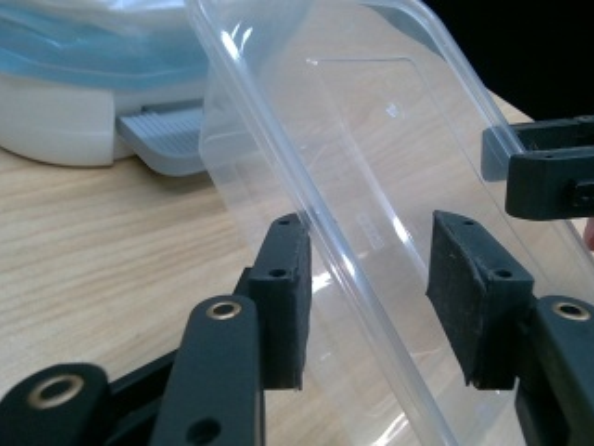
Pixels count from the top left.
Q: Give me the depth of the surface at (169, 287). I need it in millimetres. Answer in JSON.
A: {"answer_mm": 166}
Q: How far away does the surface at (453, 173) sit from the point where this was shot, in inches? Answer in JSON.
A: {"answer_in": 6.7}
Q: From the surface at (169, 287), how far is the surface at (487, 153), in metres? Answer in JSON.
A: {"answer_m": 0.140}
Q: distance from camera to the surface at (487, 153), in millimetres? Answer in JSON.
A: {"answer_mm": 158}
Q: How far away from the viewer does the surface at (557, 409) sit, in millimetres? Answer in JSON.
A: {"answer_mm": 62}
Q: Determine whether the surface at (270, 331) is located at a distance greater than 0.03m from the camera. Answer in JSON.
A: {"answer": true}
